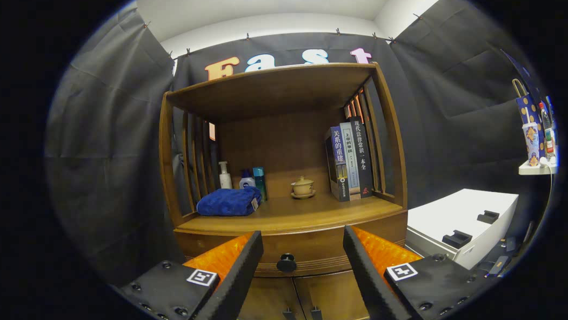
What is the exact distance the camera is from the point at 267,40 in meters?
1.069

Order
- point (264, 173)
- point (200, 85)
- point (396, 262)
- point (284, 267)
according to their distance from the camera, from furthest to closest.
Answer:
point (264, 173) → point (200, 85) → point (284, 267) → point (396, 262)

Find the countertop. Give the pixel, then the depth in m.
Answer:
(295,215), 0.432 m

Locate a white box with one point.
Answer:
[460, 221]

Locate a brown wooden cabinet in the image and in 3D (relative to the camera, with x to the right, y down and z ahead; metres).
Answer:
(285, 121), at (0.003, -0.186, 0.723)

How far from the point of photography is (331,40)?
106.2 cm

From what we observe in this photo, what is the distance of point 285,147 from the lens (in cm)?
72.0

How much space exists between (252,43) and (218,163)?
1118mm

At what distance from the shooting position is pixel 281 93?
1.674 ft

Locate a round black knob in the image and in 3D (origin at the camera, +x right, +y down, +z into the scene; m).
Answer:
(286, 263), at (0.000, 0.230, 0.290)

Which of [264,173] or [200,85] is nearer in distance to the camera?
[200,85]

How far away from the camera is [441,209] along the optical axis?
47.5 cm

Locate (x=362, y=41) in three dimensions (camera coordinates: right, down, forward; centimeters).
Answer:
(62.7, -115.8, 105.5)

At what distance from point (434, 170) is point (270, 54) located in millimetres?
1523

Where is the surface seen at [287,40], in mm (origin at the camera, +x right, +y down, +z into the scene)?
(-3, -1047, 1065)

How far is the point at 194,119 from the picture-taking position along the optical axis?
1.806 feet

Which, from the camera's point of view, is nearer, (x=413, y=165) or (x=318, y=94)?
(x=318, y=94)

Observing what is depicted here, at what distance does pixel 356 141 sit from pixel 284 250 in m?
0.393

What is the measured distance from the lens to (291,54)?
3.466ft

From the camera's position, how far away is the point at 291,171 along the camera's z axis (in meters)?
0.716

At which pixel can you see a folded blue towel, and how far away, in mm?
[229, 202], 476 mm

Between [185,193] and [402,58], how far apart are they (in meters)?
2.112
